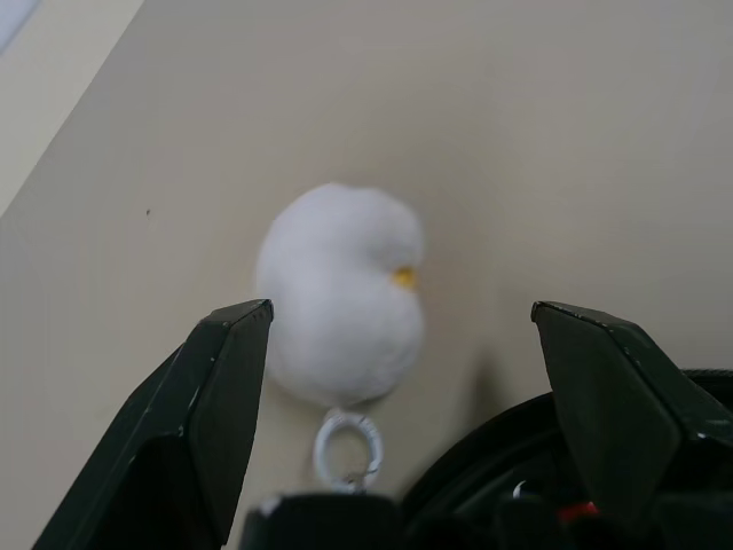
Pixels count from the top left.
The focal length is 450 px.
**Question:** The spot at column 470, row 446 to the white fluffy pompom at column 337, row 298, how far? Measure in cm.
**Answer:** Looks like 5.3 cm.

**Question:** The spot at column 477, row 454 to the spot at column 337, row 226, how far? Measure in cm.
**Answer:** Looks like 7.4 cm.

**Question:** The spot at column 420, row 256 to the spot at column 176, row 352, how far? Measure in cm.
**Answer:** Looks like 8.8 cm.

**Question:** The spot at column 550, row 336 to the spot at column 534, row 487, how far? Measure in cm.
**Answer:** Looks like 4.1 cm.

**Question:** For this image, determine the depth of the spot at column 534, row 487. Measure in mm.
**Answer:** Looks like 112 mm.

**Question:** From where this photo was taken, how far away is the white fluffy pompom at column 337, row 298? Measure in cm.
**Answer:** Somewhere near 12.3 cm.

